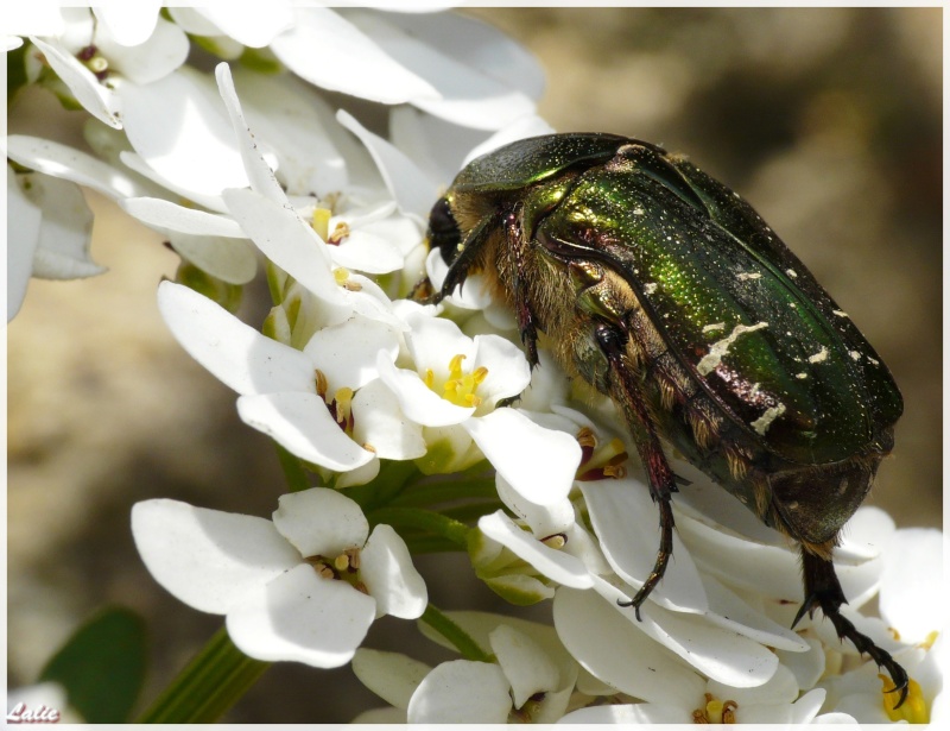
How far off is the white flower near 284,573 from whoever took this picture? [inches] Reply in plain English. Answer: I'd say 2.1 in.
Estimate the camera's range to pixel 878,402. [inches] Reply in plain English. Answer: About 2.3 in.
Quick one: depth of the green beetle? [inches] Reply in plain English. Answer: Its depth is about 2.2 in.
